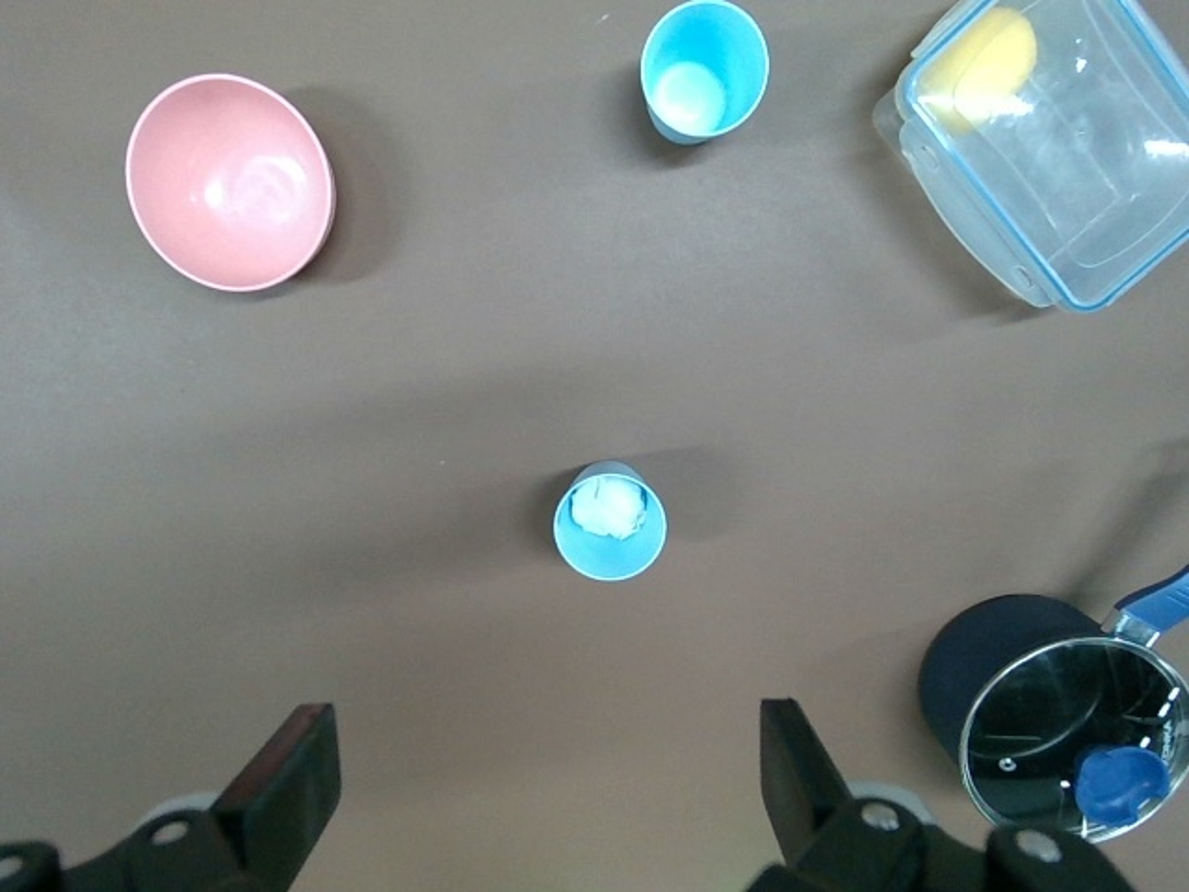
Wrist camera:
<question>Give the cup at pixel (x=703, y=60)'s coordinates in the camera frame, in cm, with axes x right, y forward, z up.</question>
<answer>(7.2, 49.6, 27.0)</answer>
